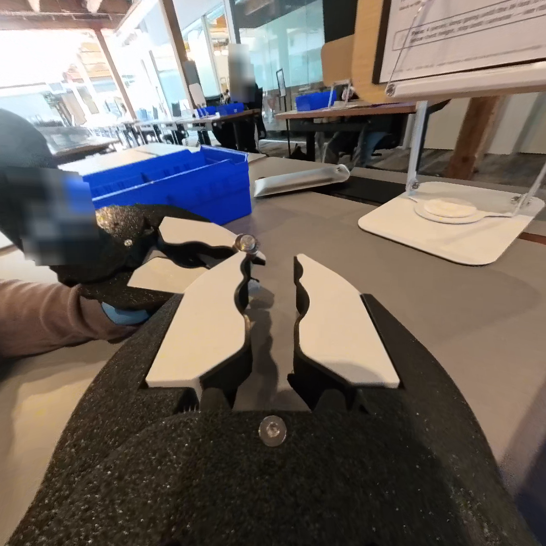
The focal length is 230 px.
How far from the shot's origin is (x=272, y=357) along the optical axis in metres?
0.20

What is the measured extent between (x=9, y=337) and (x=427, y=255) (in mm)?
452

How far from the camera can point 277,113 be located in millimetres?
4990

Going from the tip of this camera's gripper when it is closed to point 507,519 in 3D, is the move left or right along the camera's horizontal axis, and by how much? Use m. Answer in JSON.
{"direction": "right", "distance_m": 0.042}

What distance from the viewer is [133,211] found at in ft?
0.63

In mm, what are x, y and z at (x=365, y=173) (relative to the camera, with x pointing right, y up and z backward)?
(213, 230, -528)

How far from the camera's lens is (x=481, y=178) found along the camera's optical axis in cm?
221.8

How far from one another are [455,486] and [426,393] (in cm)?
2.1

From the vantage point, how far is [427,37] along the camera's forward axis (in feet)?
0.84

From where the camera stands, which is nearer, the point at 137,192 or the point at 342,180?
the point at 137,192

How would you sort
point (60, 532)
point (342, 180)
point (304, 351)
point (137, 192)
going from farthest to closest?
point (342, 180) > point (137, 192) > point (304, 351) > point (60, 532)

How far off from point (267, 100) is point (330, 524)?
6176 mm

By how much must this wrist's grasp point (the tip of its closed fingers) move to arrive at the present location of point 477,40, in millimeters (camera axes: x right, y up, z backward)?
(206, 223, -87)

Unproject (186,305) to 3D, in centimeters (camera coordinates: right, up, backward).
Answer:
(-3.3, -1.2, -8.7)

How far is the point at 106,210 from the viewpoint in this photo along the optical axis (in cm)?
19.0

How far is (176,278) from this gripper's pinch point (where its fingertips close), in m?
0.07

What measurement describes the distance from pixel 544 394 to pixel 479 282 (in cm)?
11.1

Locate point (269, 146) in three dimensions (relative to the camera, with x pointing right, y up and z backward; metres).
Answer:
(-0.077, 2.742, -4.948)

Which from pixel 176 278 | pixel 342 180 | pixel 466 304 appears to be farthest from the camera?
pixel 342 180

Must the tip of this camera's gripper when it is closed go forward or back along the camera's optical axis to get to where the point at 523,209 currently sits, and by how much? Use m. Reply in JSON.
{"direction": "forward", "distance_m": 0.170}

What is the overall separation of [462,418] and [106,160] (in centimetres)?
157.8

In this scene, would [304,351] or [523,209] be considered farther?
[523,209]

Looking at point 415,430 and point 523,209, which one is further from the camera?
point 523,209

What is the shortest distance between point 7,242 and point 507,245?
867 millimetres

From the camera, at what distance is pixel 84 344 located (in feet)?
0.80

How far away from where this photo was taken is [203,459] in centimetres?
4.4

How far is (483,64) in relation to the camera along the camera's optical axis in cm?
23.3
